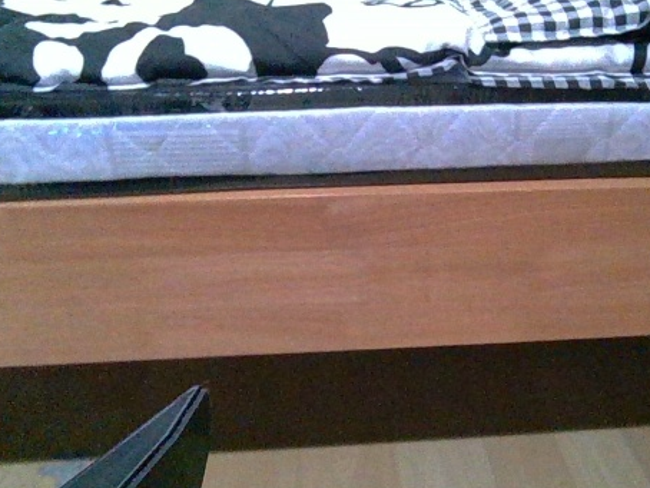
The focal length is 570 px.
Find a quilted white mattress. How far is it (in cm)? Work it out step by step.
Location: (437, 138)
Edge pixels: (392, 108), (394, 169)
Size in pixels = √((394 − 392)² + (169 − 108)²) = 61 px
Actual size ≈ 5.0 cm
Distance = focal length × actual size ÷ size in pixels = 570 × 5.0 ÷ 61 = 46.7 cm
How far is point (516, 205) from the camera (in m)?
0.474
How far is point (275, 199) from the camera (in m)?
0.452
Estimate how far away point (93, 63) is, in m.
0.452
